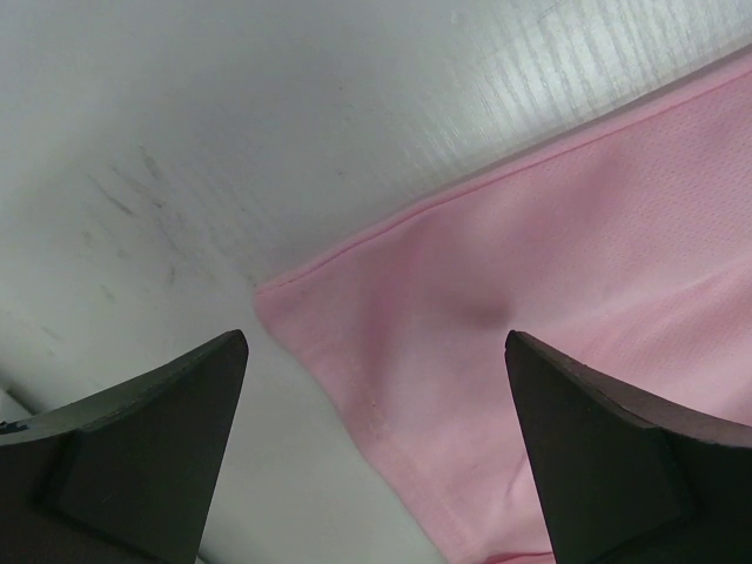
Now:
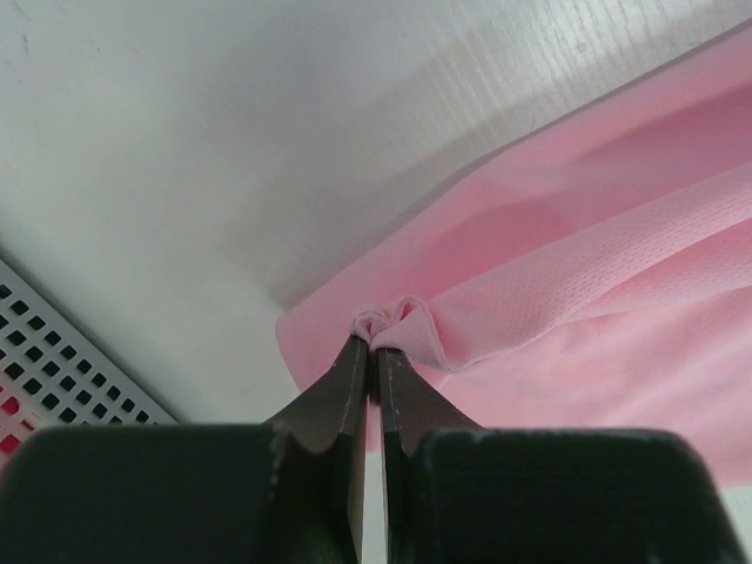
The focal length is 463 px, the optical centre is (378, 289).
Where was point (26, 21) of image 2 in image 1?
[179, 259]
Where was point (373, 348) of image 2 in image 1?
on the gripper
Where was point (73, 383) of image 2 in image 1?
out of view
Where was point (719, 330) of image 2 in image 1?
out of view
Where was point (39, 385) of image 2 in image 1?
out of view
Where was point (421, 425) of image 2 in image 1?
on the gripper
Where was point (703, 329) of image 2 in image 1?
out of view
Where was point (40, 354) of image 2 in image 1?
out of view
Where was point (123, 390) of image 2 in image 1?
out of view
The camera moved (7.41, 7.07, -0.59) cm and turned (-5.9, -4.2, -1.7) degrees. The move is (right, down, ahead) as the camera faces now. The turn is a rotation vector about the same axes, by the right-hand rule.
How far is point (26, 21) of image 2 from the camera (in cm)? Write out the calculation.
Same point in image 1: (179, 259)
Lens distortion: small
Corrected for the turn = (179, 259) rotated by (5.9, 4.2, 1.7) degrees = (218, 207)
Disparity in x = 218 - 26 = 192 px
Pixels from centre = 218 - 378 = -160 px
Depth = (focal length * move right - pixels from centre * move ahead) / disparity = (463 * 7.41 - (-160) * (-0.59)) / 192 = (3430.83 - 94.4) / 192 = 3336.43 / 192 = 17.4 cm
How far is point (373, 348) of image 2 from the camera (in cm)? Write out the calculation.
Same point in image 1: it moves with the camera, so can't triangulate
Estimated depth ≈ 12.7 cm
